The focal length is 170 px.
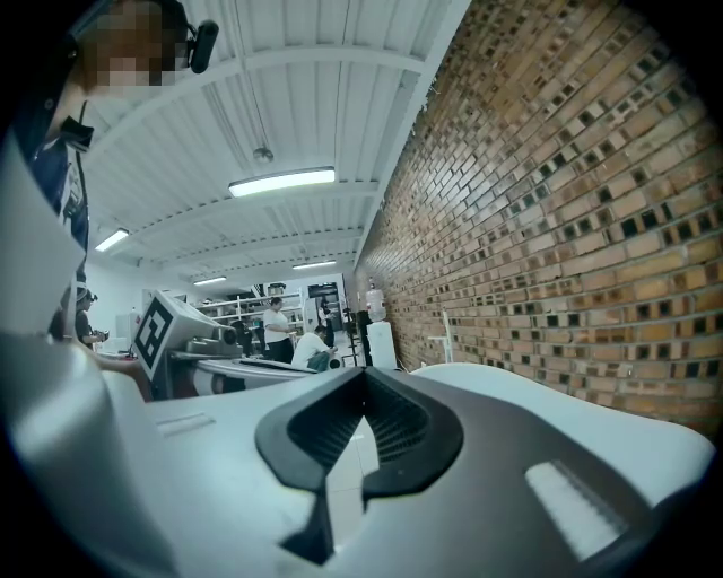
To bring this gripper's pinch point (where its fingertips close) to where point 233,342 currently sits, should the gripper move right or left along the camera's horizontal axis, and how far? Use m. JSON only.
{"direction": "left", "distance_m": 0.148}

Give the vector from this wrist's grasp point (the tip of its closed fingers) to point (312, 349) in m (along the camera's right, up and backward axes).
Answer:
(-0.822, -0.953, -2.373)

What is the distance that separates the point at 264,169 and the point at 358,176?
1252 mm

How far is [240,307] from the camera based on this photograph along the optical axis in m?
4.29

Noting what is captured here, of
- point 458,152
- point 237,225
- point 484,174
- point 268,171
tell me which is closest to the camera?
point 484,174

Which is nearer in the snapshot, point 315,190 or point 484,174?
point 484,174

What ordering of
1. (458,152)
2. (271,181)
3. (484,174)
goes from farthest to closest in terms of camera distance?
1. (271,181)
2. (458,152)
3. (484,174)

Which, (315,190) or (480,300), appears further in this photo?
(315,190)

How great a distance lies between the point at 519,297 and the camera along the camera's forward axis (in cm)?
60.4

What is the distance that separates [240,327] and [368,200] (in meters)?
2.69

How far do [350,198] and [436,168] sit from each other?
1899mm

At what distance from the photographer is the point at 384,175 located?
186.3cm

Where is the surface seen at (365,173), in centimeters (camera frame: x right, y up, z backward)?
(-0.8, 154.9, -212.8)

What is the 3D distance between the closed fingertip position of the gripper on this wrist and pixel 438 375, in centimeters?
91.9

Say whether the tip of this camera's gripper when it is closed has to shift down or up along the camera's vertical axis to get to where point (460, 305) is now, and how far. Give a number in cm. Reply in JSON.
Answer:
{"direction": "down", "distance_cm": 8.2}

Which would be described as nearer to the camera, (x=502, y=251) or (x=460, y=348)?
(x=502, y=251)

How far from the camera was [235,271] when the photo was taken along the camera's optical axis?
14.291ft

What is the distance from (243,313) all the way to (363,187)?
4.73 m

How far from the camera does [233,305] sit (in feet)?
14.28

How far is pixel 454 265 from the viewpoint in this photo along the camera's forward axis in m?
1.02

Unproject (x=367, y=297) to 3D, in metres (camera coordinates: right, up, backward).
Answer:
(0.024, -0.178, -2.322)

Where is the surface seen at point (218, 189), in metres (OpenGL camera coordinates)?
(-2.003, 1.299, -1.706)

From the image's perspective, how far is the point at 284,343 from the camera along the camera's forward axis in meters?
2.90

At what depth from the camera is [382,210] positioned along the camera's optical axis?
2.17m

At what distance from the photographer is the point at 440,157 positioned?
921 mm

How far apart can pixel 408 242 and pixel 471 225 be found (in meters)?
0.80

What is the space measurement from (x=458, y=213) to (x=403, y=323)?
1.43 m
